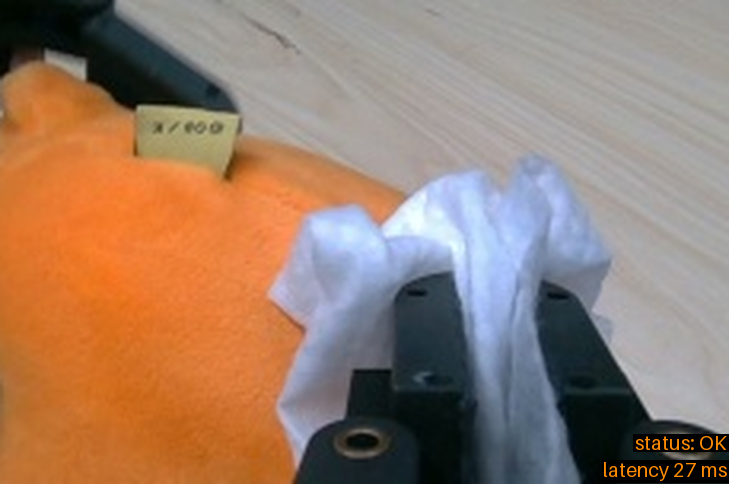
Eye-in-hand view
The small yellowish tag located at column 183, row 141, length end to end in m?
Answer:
0.017 m
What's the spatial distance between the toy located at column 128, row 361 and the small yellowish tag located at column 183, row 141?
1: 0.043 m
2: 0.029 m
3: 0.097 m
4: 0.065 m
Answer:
1
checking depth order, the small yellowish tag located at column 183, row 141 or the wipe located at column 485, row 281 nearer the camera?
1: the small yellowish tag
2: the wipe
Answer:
2
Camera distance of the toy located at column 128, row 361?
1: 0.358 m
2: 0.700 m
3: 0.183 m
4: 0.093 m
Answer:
4
